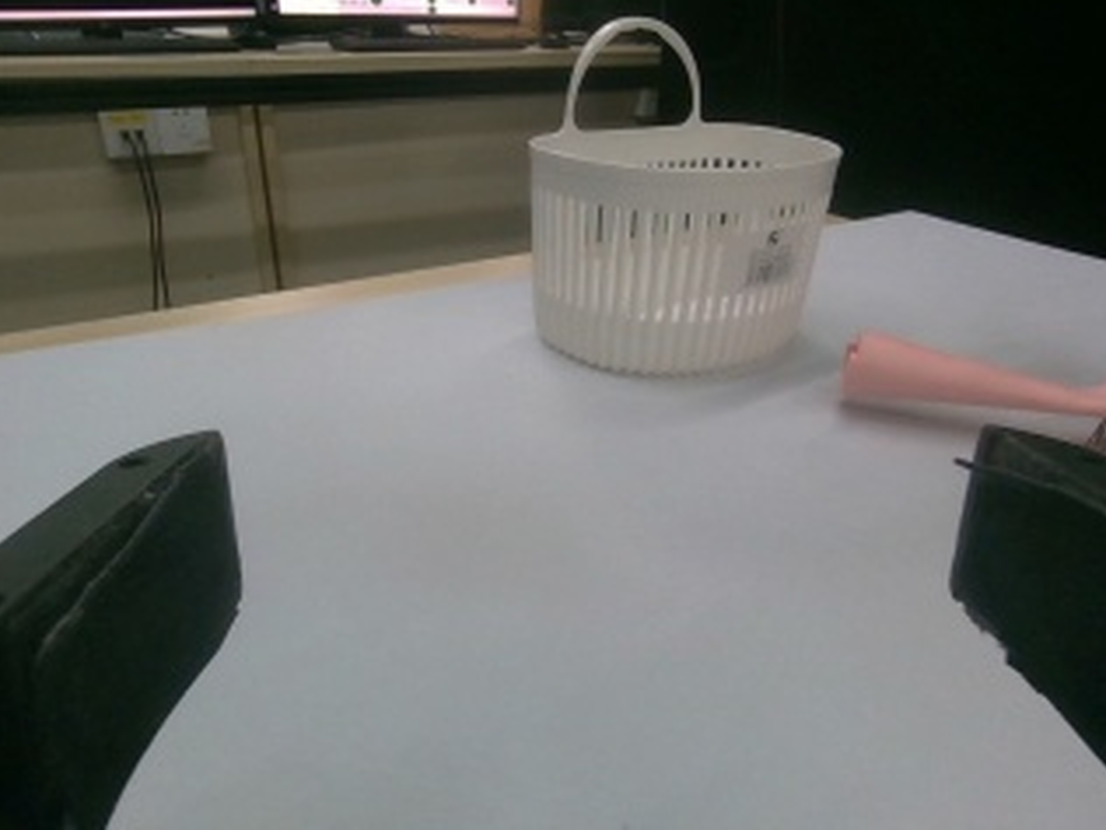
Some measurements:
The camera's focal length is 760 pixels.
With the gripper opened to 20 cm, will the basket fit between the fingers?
yes
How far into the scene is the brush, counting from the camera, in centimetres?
31.2 cm
